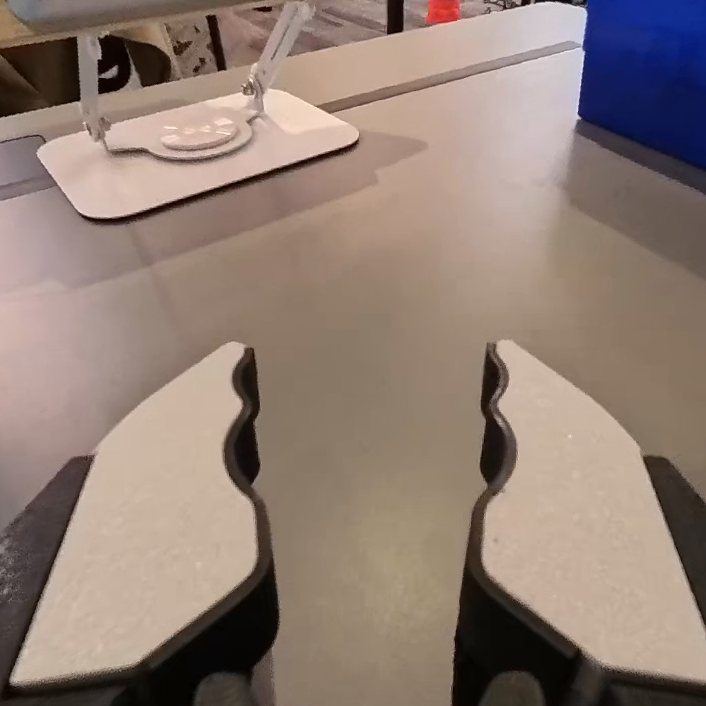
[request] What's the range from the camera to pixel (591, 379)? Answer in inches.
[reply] 10 inches
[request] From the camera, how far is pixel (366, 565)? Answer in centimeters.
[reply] 19 centimeters
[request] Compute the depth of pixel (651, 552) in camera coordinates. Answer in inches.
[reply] 3 inches
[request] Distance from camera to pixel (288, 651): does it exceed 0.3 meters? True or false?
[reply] False
